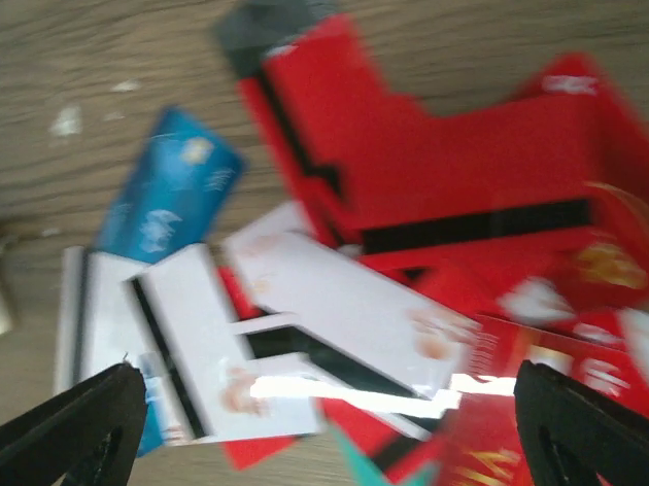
> Which is nearer to us in this shot, pixel column 438, row 43 or pixel column 53, row 446?
[a] pixel column 438, row 43
[b] pixel column 53, row 446
[b] pixel column 53, row 446
> Estimate the camera's range to pixel column 163, row 262.
[a] 19.5 cm
[b] 9.3 cm
[a] 19.5 cm
> Need depth of pixel column 435, row 38 from the camera.
[a] 4.9 cm
[b] 15.2 cm
[c] 26.8 cm
[d] 8.6 cm
[b] 15.2 cm
> Which one is more distant from the lens: pixel column 249, row 128 or pixel column 87, row 258?
[a] pixel column 249, row 128
[b] pixel column 87, row 258
[b] pixel column 87, row 258
> What's the camera depth reading for pixel column 537, row 286?
[a] 4.6 cm
[b] 8.2 cm
[c] 14.6 cm
[c] 14.6 cm
> How long would a straight line from pixel column 438, row 43 to pixel column 87, row 258 be?
[a] 70.3 cm
[b] 37.3 cm
[c] 19.7 cm
[c] 19.7 cm
